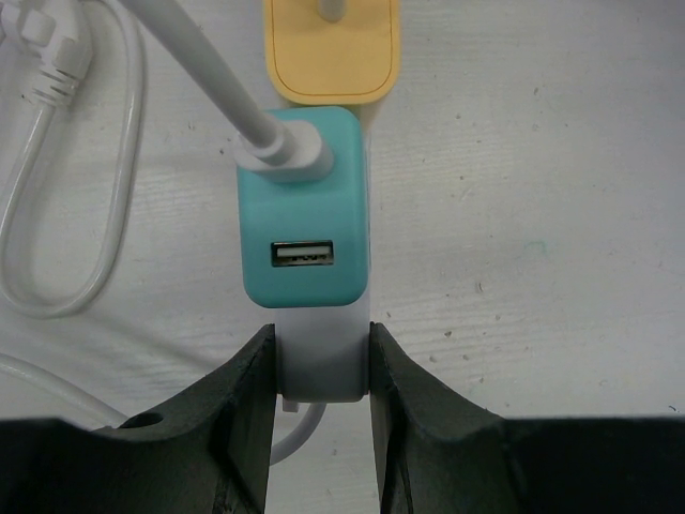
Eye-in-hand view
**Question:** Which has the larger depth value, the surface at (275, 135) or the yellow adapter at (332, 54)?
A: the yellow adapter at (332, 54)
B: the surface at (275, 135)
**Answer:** A

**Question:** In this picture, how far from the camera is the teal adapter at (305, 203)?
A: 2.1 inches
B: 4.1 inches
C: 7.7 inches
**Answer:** B

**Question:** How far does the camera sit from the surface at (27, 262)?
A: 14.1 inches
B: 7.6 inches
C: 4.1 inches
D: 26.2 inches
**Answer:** B

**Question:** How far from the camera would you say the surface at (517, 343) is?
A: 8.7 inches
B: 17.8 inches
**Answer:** A

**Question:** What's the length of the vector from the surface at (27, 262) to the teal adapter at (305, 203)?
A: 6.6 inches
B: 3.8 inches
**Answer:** A

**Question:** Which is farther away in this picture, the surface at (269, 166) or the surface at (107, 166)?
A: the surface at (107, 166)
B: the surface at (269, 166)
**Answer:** A

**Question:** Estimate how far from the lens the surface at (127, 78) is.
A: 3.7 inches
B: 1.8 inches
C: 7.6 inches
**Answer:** C

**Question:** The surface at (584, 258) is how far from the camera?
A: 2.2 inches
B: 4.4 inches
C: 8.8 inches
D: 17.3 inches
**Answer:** C

